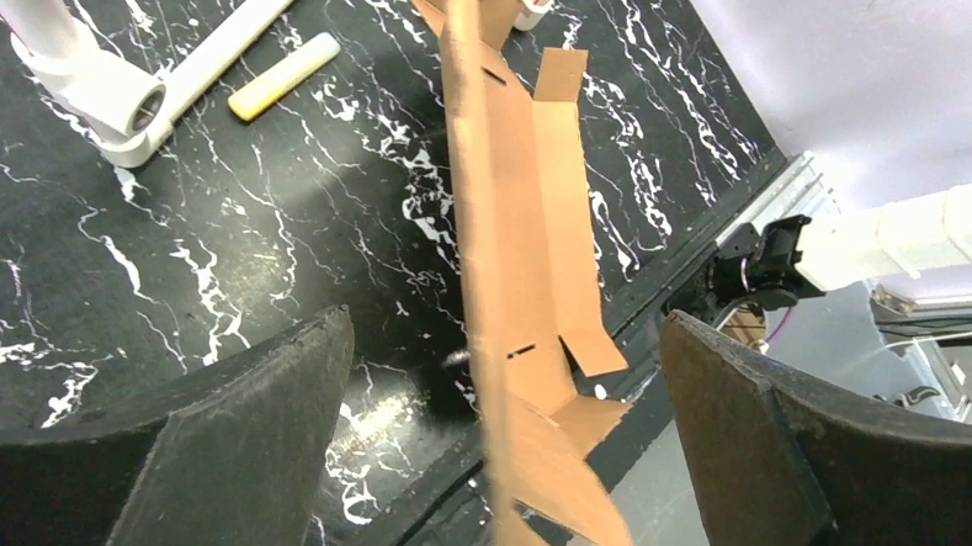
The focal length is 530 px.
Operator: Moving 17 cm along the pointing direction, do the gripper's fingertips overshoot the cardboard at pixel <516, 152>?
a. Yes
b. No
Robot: b
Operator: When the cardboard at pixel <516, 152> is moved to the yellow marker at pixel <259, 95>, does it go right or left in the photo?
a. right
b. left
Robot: b
